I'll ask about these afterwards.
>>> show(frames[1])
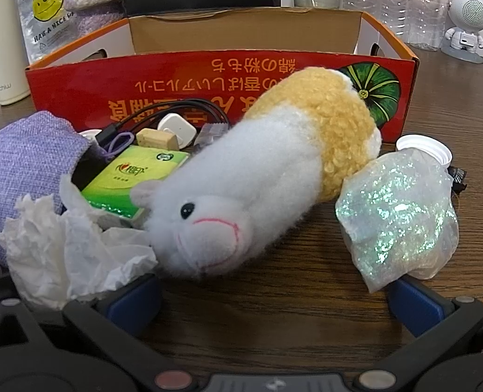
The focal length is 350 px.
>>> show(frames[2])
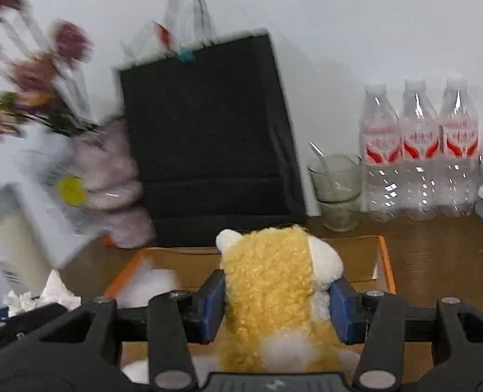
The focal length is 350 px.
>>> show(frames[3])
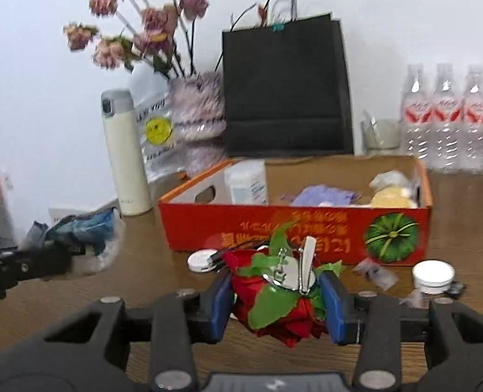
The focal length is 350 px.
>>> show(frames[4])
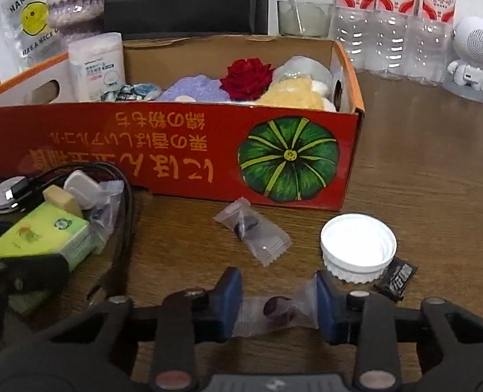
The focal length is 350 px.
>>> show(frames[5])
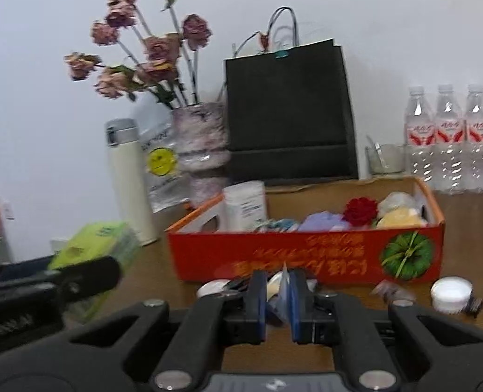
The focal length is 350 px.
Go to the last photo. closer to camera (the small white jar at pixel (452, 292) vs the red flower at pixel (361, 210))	The small white jar
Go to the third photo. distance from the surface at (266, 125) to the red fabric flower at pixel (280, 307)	60.0 cm
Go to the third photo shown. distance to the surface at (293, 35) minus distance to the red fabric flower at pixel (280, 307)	49.1 cm
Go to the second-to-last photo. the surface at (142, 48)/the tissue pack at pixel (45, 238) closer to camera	The tissue pack at pixel (45, 238)
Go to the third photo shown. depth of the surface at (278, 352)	25.9 cm
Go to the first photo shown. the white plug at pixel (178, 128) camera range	24.9 cm
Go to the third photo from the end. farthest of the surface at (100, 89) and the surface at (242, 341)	The surface at (100, 89)
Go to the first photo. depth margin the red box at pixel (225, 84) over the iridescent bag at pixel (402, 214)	12.9 cm
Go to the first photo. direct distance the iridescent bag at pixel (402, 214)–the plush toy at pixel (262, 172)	5.3 cm
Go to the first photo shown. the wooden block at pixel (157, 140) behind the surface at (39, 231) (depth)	10.6 cm
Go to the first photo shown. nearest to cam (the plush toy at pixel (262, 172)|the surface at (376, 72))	The plush toy at pixel (262, 172)
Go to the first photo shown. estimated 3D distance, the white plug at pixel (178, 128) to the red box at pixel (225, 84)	4.7 cm
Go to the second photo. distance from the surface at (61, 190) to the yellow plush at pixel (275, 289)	68.8 cm
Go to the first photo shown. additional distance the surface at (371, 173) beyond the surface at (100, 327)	5.2 cm
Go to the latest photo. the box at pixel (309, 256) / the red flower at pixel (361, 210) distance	18.5 cm
